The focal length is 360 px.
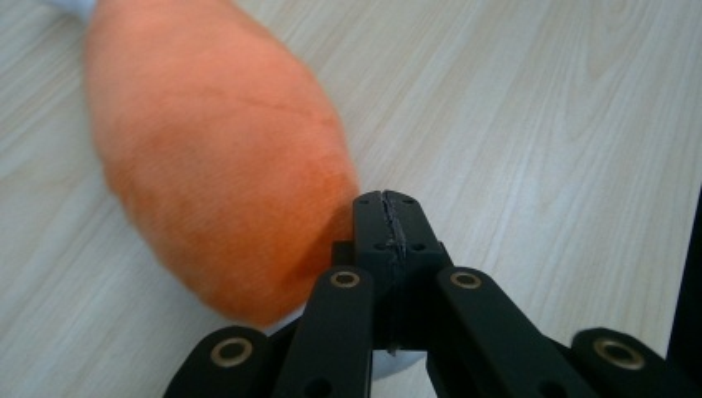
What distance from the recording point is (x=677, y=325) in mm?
155

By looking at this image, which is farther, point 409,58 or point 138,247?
point 409,58

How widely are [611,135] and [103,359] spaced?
9.47 inches

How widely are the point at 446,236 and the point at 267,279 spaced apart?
0.086 m

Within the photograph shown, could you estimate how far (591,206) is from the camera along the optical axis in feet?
0.547

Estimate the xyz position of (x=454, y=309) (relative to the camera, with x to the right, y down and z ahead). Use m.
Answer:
(0.018, 0.020, 0.064)

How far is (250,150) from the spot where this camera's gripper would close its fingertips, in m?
0.048

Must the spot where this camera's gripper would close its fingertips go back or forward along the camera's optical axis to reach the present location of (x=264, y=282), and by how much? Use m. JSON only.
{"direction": "back", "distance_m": 0.022}

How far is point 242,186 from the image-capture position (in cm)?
11.1

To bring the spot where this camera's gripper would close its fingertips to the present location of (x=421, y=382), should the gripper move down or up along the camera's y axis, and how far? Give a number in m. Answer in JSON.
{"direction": "down", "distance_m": 0.059}

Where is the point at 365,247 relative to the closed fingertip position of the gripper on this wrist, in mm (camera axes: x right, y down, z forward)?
(-6, 4, -32)

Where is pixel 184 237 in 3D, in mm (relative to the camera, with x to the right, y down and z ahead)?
(-50, 12, 109)

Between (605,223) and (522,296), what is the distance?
0.057 meters

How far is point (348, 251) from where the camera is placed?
0.092 metres

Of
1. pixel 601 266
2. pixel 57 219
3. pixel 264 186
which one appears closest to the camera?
pixel 264 186

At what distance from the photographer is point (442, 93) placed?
17.2 centimetres

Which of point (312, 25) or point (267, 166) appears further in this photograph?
point (312, 25)

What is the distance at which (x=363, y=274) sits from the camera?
75mm

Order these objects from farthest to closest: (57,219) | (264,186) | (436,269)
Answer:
(57,219), (264,186), (436,269)

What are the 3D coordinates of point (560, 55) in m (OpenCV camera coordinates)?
(0.112, -0.077, 0.190)

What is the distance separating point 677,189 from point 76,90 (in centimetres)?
28.0

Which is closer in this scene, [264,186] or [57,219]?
[264,186]

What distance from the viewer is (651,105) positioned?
0.190 m

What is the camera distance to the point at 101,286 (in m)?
0.128

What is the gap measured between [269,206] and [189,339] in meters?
0.060

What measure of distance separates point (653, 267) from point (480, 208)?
85mm

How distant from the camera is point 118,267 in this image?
13.1cm
